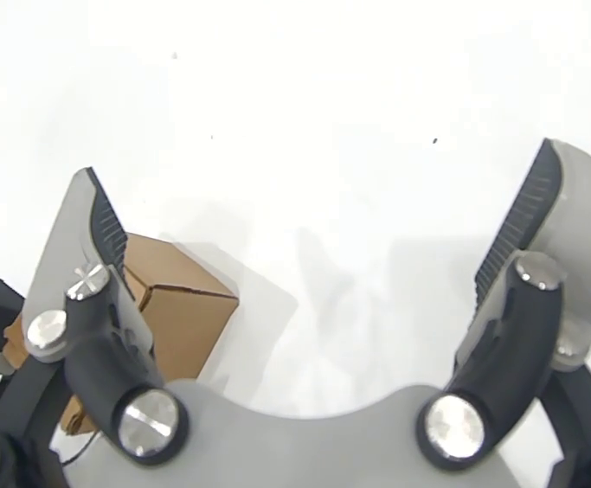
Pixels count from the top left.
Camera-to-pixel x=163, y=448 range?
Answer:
6.1 cm
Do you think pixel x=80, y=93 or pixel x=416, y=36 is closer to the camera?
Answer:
Pixel x=416, y=36
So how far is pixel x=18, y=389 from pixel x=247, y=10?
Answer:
34.1 cm
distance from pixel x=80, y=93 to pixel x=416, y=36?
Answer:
34.4 cm
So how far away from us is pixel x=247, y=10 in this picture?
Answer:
33.1 cm
